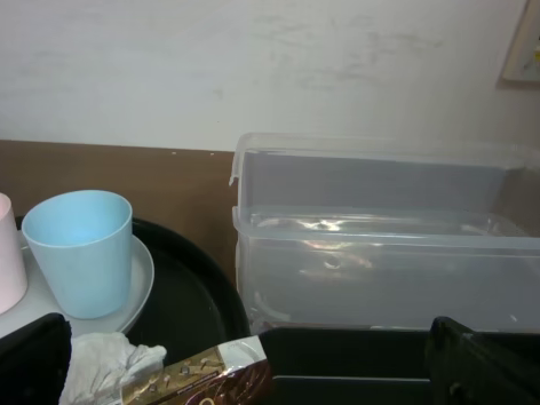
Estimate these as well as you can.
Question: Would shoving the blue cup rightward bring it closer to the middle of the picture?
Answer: yes

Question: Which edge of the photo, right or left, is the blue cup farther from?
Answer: right

